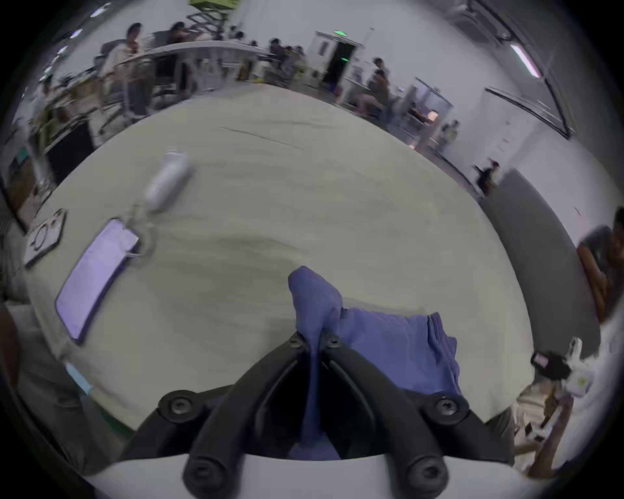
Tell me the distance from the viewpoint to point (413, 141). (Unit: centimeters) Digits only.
470.7
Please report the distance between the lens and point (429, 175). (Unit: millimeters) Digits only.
767
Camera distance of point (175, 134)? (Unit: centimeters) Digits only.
30.6
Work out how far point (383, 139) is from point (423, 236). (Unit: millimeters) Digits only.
679
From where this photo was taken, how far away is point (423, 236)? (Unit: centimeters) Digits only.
39.3
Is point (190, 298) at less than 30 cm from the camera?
yes
